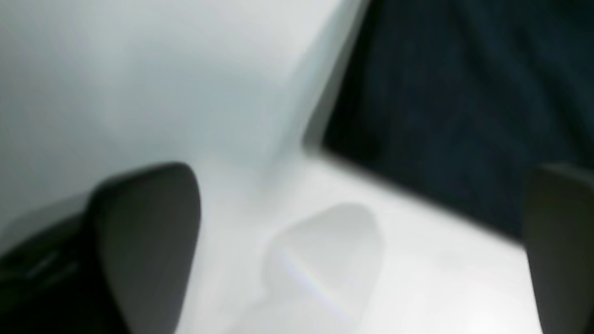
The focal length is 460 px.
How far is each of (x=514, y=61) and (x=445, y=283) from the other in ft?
0.311

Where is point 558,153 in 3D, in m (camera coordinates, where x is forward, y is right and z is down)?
(0.179, 0.110, -0.006)

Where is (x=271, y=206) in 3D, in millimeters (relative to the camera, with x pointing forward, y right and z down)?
(152, -8, 13)

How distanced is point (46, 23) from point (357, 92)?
95 millimetres

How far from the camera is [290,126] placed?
0.515 ft

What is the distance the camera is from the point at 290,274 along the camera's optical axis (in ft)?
0.497

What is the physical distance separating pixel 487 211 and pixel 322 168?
68mm

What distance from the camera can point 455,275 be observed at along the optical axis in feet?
0.534

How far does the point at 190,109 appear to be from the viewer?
0.496ft

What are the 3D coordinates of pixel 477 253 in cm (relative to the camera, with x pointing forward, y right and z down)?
(16.6, 6.9, 3.3)

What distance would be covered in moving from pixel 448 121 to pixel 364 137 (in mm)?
35

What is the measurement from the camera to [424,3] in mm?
174

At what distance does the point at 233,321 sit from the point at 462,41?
133 millimetres

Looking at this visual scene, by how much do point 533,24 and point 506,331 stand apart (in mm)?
127

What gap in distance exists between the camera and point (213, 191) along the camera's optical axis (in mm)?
150

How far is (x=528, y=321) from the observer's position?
0.166 meters

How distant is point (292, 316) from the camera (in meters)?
0.150

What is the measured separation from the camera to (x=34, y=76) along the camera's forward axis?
145mm
